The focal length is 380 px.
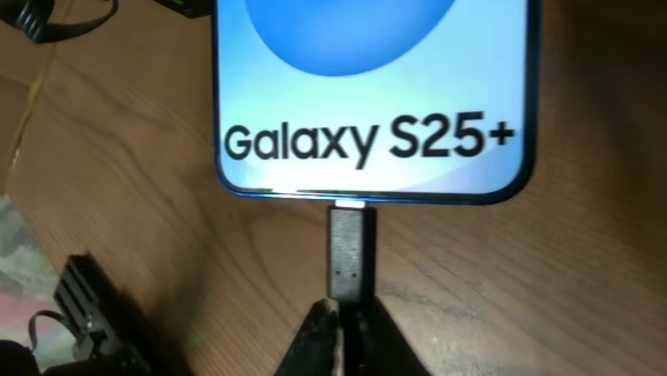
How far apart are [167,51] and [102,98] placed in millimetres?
150

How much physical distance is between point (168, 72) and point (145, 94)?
0.156ft

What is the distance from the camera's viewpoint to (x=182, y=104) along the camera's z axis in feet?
1.361

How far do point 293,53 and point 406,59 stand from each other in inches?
0.94

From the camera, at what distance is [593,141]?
0.202 meters

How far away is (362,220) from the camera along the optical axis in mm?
80

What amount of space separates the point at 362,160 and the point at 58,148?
2.173 feet

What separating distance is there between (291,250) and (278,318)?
0.180 feet

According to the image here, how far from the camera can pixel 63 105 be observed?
0.592m

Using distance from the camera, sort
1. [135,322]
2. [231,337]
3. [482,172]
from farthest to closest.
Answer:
[135,322] → [231,337] → [482,172]

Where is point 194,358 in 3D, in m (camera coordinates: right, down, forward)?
(-0.126, 0.155, 0.338)

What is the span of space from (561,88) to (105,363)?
416 mm

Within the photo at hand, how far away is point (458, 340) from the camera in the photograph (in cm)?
22.0

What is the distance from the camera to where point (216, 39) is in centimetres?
8.6

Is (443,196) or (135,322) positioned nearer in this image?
(443,196)

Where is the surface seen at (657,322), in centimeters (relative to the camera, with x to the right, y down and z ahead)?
(15.3, 6.4, 17.5)

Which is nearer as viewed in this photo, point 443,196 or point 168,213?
point 443,196

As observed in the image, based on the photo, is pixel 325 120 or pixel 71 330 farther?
pixel 71 330

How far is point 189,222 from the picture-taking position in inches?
14.76

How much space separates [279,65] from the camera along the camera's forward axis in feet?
0.265

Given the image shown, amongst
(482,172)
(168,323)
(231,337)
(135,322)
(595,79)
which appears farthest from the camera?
(135,322)

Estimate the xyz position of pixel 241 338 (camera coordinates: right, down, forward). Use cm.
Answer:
(-7.8, 12.6, 31.2)

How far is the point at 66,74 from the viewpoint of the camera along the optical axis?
1.990 ft
